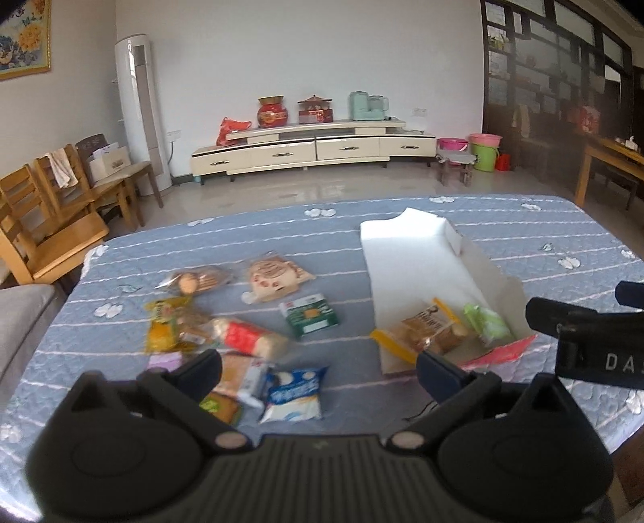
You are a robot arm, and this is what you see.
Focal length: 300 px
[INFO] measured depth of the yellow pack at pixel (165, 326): 12.8 in.
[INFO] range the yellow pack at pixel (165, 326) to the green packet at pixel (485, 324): 14.3 in.
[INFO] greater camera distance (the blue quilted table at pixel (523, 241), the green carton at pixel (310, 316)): The blue quilted table.
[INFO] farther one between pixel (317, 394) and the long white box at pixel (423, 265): The long white box at pixel (423, 265).
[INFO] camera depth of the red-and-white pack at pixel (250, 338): 12.2 in.
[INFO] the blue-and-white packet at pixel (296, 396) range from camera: 10.1 in.
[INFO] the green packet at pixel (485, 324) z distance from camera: 11.4 in.
